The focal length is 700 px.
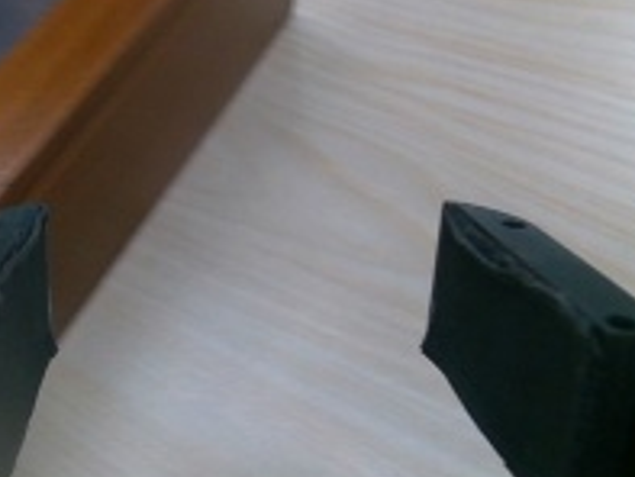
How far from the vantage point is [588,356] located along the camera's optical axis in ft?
0.248

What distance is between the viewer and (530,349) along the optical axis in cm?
8.4

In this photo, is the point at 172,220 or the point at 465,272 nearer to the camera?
the point at 465,272

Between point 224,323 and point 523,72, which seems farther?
point 523,72

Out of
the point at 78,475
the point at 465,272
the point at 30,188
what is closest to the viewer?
the point at 465,272

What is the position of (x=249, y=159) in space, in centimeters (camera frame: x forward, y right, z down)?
(21.1, -2.1, -2.4)

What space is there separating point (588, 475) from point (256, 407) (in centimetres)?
10.2

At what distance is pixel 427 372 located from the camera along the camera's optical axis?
180 millimetres

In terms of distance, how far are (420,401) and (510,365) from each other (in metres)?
0.092

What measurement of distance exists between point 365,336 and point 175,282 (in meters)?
0.051

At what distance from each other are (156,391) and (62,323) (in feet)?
0.097

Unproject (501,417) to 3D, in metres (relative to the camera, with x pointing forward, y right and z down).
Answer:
(0.091, 0.021, 0.021)

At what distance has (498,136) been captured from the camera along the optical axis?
222 millimetres

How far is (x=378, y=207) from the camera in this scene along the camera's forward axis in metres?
0.205

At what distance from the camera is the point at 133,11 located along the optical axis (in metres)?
0.155

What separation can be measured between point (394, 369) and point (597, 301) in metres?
0.104

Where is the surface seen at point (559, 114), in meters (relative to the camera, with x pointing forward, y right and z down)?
(0.228, 0.071, -0.038)

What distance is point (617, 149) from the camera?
222mm

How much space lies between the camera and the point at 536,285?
83 millimetres

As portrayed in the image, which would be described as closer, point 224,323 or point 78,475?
point 78,475

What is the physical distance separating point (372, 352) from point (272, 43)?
4.42 inches

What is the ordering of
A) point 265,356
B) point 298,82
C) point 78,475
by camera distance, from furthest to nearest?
point 298,82, point 265,356, point 78,475

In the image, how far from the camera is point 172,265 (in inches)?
7.44
